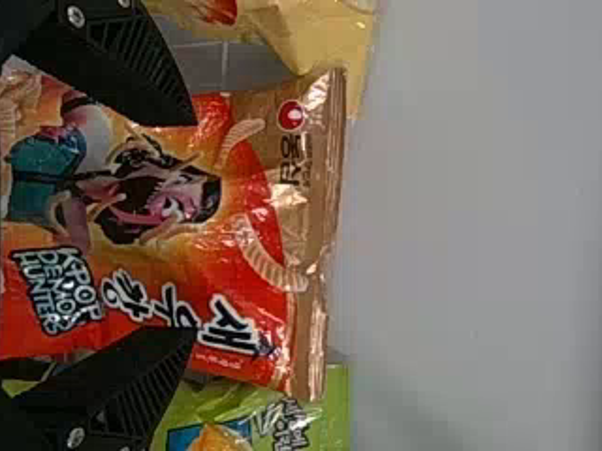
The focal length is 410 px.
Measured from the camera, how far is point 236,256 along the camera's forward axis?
0.194 metres

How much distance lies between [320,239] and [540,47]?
14.2 centimetres

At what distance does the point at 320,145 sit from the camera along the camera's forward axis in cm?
20.1

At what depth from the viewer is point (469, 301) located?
20.9cm

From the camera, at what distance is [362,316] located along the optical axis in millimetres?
239

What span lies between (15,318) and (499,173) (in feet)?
0.846

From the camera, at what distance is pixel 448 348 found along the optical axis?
21.6cm

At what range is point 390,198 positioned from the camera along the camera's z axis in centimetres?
22.7

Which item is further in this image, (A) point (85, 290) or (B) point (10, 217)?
(A) point (85, 290)

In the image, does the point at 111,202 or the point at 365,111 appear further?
the point at 365,111

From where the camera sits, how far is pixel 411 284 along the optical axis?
224 mm

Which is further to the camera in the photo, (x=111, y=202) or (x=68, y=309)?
(x=68, y=309)

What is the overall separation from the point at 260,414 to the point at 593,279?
184mm

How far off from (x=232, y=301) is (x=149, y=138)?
90 mm

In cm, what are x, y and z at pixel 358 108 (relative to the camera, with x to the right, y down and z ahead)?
(3.3, -6.6, 22.8)

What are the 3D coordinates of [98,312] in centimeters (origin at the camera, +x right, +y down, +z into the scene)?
(-10.7, 4.7, 22.9)

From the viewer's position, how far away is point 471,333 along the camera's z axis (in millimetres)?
210

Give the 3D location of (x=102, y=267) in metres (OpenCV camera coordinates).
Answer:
(-0.098, 0.021, 0.214)

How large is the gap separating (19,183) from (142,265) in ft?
0.213

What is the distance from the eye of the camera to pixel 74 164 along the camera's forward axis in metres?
0.200

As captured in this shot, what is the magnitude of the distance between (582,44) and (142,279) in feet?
0.780
